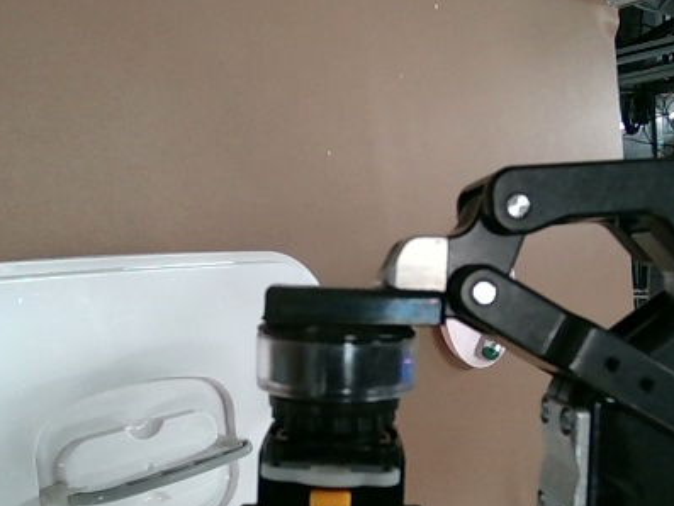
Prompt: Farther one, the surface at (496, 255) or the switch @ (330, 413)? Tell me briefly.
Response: The surface at (496, 255) lies farther out.

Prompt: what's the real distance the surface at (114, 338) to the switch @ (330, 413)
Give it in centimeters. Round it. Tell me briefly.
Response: Straight line: 27 centimeters.

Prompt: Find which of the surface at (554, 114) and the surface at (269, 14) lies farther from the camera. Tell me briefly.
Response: The surface at (554, 114) is more distant.

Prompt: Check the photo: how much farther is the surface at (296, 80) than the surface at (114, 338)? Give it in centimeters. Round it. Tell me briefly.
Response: 32 centimeters, approximately.

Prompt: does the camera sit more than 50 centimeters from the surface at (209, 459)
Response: No.

